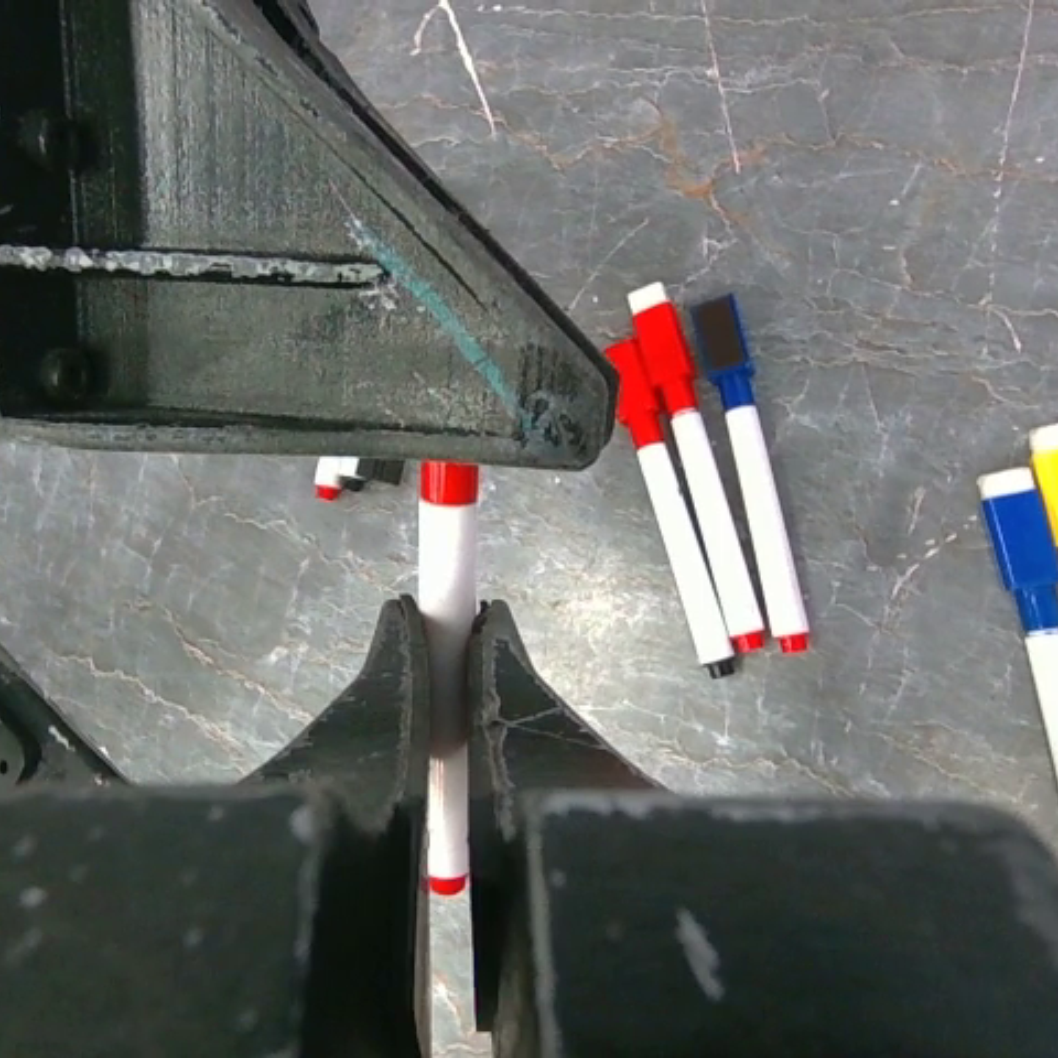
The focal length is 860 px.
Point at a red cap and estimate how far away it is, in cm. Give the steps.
Location: (638, 413)
Edge pixels: (625, 340), (644, 446)
Size in the image = sqrt((644 - 625)^2 + (446 - 340)^2) = 108 px
Actual size ≈ 3.3 cm
Distance = focal length * actual size / size in the image = 860 * 3.3 / 108 = 26.3 cm
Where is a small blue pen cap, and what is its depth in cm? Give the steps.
Location: (1017, 519)
Edge pixels: (1002, 473), (1048, 629)
Size in the image = sqrt((1048 - 1002)^2 + (629 - 473)^2) = 163 px
Actual size ≈ 4.0 cm
Distance = focal length * actual size / size in the image = 860 * 4.0 / 163 = 21.1 cm
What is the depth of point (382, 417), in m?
0.114
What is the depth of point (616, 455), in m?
0.272
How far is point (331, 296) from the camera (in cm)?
11.2
